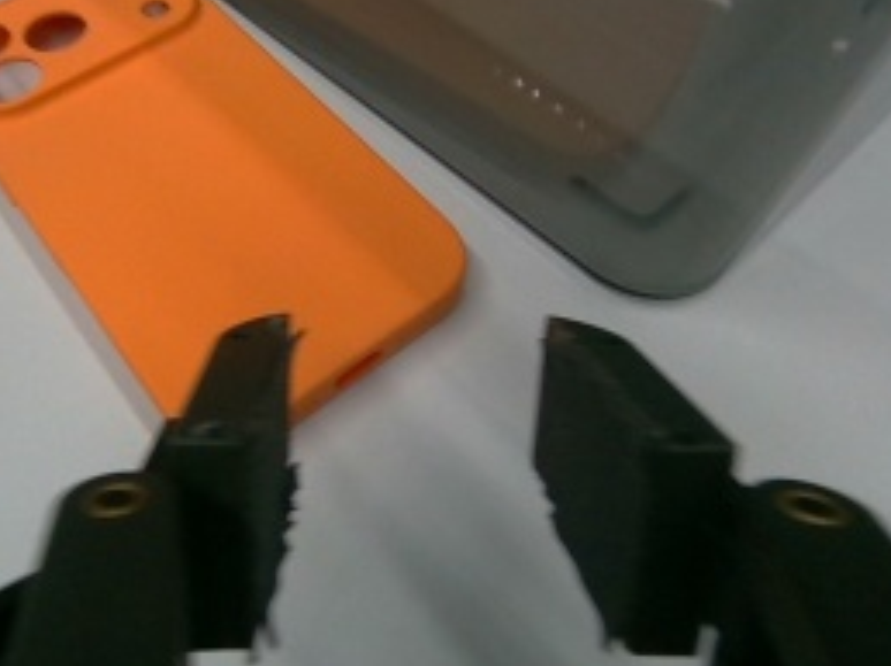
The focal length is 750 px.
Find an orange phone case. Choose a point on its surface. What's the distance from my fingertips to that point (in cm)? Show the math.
Where the fingertips would meet: pixel (400, 360), depth ≈ 11.2 cm
Orange phone case: pixel (215, 212), depth ≈ 17.1 cm
Forward = object depth − fingertip depth = 17.1 − 11.2 = 5.9 cm
Right of the fingertips ≈ -3.7 cm
Down from the fingertips ≈ -3.0 cm
Straight-line distance = √(forward² + right² + down²) = √(5.9² + (-3.7)² + (-3.0)²) = 7.6 cm
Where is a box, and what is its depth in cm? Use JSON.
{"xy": [640, 56], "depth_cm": 20.5}
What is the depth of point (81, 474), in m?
0.153
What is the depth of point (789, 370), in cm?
15.7
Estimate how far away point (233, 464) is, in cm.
7.0
